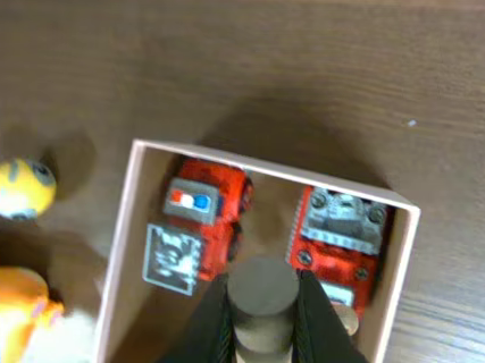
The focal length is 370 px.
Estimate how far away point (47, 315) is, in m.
0.37
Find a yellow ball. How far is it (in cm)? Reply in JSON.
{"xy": [19, 182], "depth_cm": 34.4}
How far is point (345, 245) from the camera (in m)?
0.25
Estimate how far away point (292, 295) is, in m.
0.08
